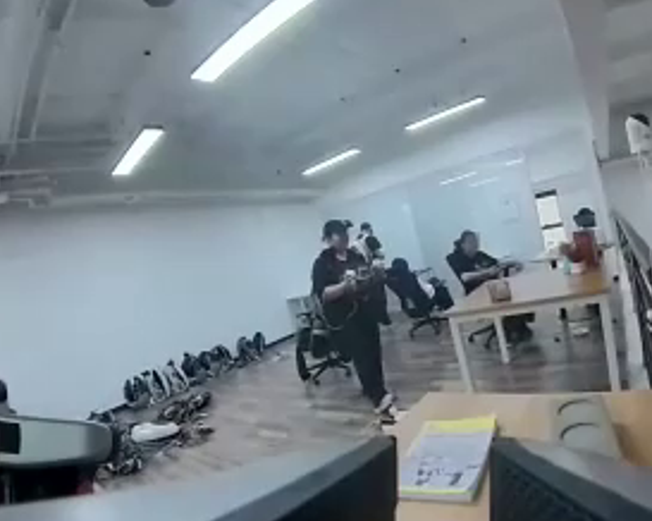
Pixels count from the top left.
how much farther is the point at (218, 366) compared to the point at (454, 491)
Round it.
About 4.9m
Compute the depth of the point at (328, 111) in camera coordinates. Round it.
About 5.5m
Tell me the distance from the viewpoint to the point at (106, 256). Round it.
About 5.0m
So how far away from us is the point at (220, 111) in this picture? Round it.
About 4.9m
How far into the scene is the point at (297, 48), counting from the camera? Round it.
About 3.8m
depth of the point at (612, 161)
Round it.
About 4.7m
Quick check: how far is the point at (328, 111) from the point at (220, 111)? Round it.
About 1.6m
